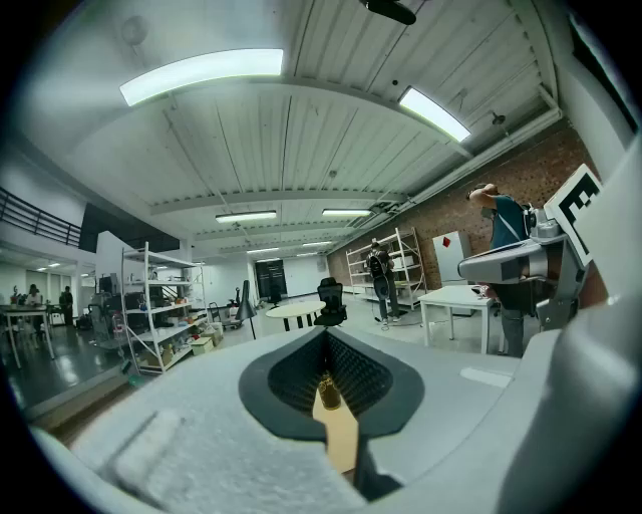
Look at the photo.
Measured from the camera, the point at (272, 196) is 247.0 centimeters away.
